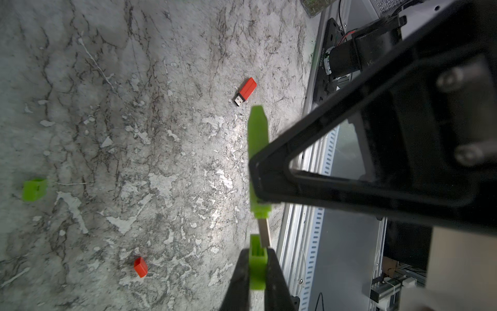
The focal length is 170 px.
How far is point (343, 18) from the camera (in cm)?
44.1
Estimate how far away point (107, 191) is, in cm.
19.4
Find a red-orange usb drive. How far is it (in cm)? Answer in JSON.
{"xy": [242, 96], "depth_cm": 28.1}
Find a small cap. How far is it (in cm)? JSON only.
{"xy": [140, 266], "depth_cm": 20.2}
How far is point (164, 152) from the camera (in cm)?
22.6
